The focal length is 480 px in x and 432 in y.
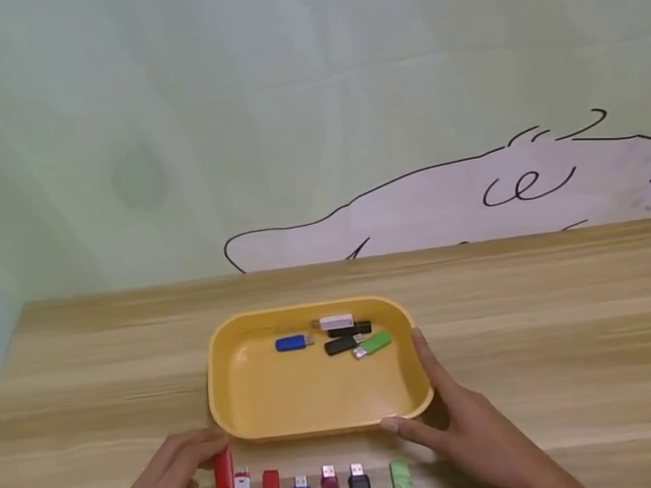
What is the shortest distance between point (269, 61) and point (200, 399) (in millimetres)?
440

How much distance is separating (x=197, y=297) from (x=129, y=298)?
3.88 inches

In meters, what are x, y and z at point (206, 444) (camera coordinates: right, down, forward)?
(-0.108, 0.201, 0.438)

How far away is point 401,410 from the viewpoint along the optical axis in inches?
22.95

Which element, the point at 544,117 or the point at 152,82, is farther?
the point at 544,117

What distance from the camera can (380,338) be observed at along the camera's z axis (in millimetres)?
638

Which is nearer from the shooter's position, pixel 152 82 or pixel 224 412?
pixel 152 82

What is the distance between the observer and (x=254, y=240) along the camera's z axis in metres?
0.66

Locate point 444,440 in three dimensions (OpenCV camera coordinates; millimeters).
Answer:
(109, 205, 490)

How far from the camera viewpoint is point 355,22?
0.44 metres

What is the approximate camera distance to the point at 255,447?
0.55 metres

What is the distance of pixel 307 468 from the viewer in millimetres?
541

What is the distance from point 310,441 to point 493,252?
380 millimetres

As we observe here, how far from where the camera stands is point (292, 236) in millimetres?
666

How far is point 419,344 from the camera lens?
563 millimetres

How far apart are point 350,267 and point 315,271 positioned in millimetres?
51

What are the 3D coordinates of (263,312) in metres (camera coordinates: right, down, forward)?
(-0.081, 0.098, 0.624)

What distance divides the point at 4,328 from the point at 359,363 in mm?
478

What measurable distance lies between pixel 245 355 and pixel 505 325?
329 mm

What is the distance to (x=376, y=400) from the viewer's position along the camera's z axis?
0.59 metres
